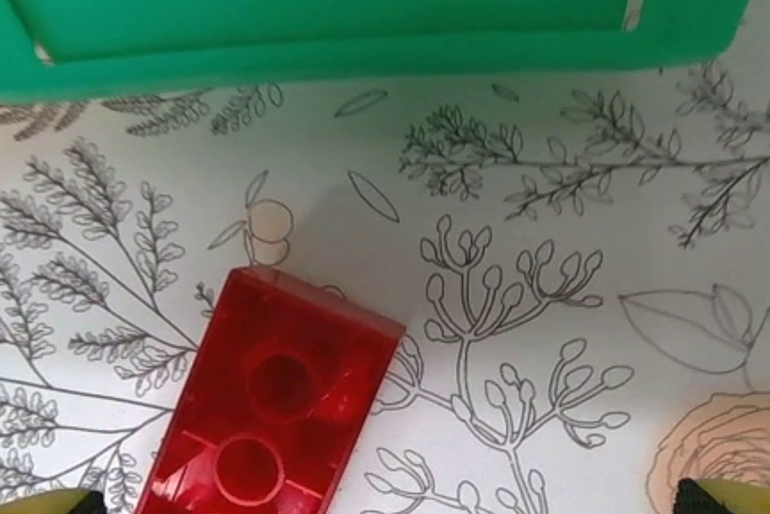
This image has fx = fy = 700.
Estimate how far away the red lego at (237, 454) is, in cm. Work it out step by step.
True size ≈ 3.2 cm
Edge pixels: (170, 426), (331, 495)
Apparent size = √((331 − 170)² + (495 − 426)²) = 175 px
Distance from the camera = focal length × true size ÷ apparent size = 700 × 3.2 ÷ 175 = 12.8 cm
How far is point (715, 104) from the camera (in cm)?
13.1
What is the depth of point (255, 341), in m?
0.123
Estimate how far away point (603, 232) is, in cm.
13.4
